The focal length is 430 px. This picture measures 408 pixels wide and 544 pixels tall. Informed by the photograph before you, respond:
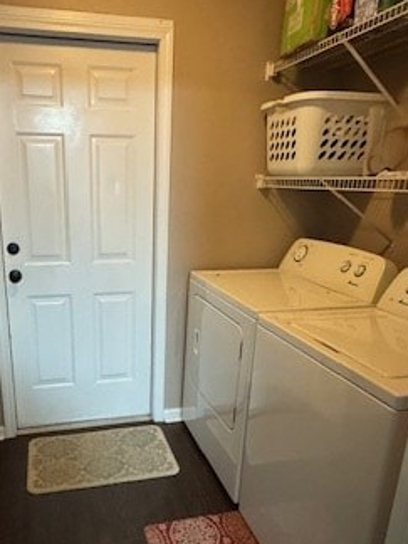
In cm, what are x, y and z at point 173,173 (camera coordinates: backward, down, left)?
(-238, -51, 18)

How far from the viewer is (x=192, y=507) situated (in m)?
1.93

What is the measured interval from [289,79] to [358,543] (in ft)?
7.22

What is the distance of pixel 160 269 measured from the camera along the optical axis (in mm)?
2435

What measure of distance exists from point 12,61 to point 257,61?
1.24 metres

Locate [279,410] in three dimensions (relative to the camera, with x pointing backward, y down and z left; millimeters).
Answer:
(-1575, 505, -258)

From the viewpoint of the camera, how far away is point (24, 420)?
2.33 meters

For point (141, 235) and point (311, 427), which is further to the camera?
point (141, 235)

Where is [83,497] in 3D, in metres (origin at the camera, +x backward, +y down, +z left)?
(-1.90, 1.08, 0.58)

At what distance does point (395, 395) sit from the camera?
44.7 inches

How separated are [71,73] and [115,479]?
2.04 m

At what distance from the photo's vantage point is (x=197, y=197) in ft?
8.04

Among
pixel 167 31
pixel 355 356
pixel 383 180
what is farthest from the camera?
pixel 167 31

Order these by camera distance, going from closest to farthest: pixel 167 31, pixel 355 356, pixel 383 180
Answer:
pixel 355 356 < pixel 383 180 < pixel 167 31

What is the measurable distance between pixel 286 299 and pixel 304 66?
1291 millimetres

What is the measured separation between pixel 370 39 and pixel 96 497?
234 centimetres

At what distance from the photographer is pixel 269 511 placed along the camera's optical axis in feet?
5.43

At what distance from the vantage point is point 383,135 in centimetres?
218

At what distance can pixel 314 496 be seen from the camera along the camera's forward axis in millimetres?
1388

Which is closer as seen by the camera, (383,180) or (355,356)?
(355,356)

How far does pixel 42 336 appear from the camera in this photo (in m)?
2.31

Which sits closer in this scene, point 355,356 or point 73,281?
point 355,356

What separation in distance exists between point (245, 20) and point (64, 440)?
2.43 m
